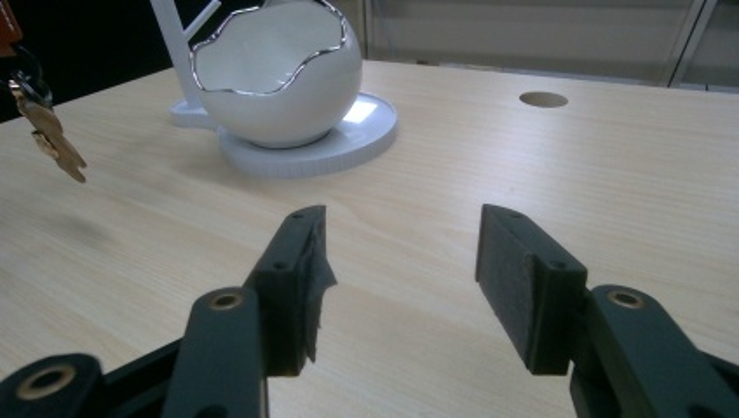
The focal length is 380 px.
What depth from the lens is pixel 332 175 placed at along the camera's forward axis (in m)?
0.305

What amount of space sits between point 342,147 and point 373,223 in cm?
8.9

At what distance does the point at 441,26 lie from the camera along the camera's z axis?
1564 mm

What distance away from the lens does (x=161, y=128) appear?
402 mm

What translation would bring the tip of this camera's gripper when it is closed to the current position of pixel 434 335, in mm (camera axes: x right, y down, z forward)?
(23, 54, 67)

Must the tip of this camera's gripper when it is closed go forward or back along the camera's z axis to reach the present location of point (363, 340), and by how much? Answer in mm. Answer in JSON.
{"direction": "forward", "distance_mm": 67}

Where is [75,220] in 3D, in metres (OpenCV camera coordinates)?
(-0.212, 0.008, 0.271)

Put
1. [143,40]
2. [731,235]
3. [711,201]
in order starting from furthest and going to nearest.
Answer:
[143,40]
[711,201]
[731,235]

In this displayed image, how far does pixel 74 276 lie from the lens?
0.224 meters

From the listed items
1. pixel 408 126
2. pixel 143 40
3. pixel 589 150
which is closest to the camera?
pixel 589 150

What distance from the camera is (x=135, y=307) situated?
7.96 inches

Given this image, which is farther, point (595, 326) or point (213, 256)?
point (213, 256)

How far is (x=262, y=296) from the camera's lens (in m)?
0.070

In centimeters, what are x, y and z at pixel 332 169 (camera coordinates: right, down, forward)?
(-2.9, -3.1, 30.4)

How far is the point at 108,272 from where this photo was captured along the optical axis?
22.6 cm

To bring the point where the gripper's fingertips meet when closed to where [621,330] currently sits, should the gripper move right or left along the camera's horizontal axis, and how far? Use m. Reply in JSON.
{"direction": "right", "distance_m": 0.030}

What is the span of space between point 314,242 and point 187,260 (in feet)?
0.574

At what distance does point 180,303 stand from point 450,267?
0.489 ft

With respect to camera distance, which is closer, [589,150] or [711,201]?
[711,201]

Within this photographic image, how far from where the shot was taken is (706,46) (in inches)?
49.14

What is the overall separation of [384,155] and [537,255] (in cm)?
25.8

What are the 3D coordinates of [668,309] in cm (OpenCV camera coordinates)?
(14.7, 4.9, 18.4)

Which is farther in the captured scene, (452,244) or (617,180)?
(617,180)

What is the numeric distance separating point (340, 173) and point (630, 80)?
1.560 m

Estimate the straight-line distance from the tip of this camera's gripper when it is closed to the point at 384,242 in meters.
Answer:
0.124

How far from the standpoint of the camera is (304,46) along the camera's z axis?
0.340m

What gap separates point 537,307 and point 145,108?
0.499 metres
